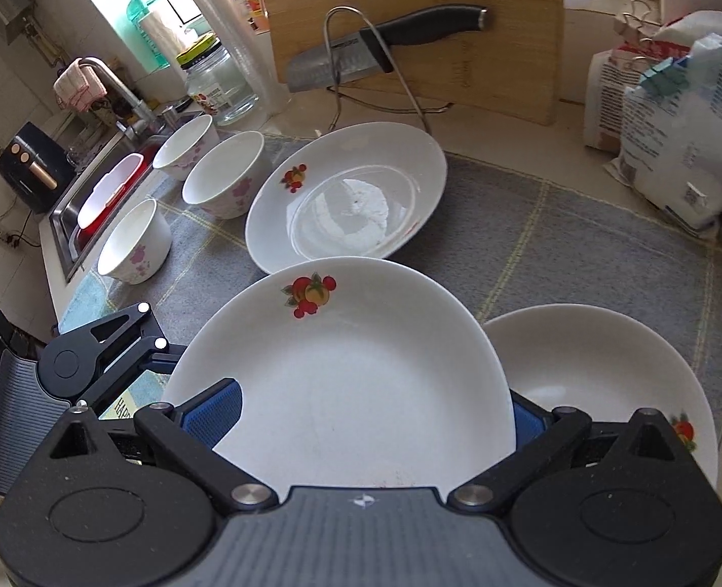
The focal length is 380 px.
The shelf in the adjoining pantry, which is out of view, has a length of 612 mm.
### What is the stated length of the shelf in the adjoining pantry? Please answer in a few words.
612 mm

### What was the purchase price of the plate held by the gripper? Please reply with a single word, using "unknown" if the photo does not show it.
Unknown

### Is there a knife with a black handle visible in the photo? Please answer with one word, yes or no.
Yes

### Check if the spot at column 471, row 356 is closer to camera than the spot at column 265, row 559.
no

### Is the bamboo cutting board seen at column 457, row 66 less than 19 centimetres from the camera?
no

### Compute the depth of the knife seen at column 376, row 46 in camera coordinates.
~27.9 centimetres

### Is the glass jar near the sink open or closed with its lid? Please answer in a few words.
Closed with its lid

